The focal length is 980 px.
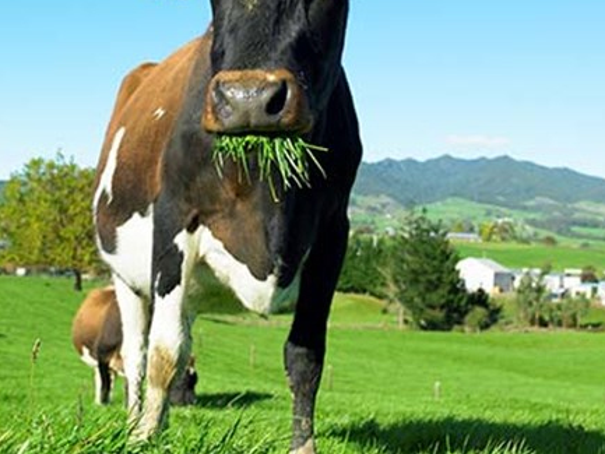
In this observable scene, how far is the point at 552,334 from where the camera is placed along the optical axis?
269ft

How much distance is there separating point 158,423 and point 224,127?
232cm

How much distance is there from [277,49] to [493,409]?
12.6m

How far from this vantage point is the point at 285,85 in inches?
189

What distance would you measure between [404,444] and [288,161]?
3002 mm

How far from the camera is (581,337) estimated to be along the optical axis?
7952 cm

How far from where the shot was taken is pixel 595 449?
7485 mm

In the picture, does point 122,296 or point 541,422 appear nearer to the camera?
point 122,296

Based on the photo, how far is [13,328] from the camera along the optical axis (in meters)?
48.3

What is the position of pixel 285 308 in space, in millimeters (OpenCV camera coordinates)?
(-112, 523, 6335)

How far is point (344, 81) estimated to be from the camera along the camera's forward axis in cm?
671

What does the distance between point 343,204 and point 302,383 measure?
1207 millimetres

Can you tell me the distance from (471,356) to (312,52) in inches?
2212

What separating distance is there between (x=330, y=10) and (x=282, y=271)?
1580 millimetres

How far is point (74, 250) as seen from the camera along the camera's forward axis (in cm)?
7767

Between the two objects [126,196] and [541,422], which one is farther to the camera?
[541,422]

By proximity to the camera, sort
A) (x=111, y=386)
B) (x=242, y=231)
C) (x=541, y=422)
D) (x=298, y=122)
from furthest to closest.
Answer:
1. (x=111, y=386)
2. (x=541, y=422)
3. (x=242, y=231)
4. (x=298, y=122)

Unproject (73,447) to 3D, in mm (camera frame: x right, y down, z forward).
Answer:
(-847, 816, 3567)

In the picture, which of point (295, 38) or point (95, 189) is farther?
point (95, 189)

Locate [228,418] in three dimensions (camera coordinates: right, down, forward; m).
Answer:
(-0.83, 2.13, 10.87)

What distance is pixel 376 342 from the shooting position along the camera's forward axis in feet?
204

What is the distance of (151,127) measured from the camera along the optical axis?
23.0ft

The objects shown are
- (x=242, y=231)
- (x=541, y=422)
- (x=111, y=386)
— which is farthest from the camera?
(x=111, y=386)
